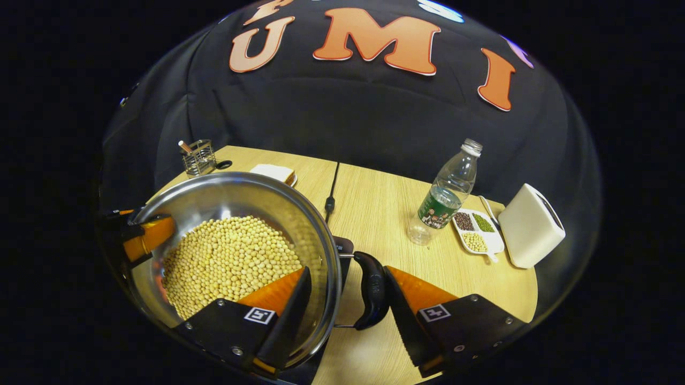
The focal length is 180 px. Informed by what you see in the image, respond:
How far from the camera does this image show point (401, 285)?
0.10 metres

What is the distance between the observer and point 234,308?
6.0 cm

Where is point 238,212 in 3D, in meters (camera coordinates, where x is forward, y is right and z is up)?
(0.203, -0.131, -0.004)

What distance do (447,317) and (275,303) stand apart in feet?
0.28

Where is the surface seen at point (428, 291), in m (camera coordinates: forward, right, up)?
(0.083, 0.053, -0.055)

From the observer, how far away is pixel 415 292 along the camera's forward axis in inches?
3.35

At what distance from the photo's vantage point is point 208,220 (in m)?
0.19

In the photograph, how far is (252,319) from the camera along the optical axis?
0.06 metres

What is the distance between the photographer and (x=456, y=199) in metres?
0.19

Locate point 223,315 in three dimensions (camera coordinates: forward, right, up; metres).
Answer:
(0.053, -0.053, -0.055)

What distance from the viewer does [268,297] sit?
0.08 m

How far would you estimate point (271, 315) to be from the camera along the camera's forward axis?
0.200ft

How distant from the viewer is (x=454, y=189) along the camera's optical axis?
7.30 inches
